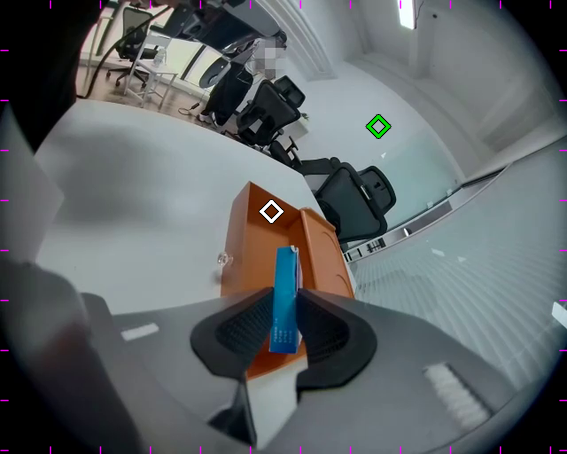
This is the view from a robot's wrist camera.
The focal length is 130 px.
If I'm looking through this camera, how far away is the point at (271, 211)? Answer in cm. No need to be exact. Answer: 27
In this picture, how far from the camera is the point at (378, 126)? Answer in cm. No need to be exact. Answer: 141
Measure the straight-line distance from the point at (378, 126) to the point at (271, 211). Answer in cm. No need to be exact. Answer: 224
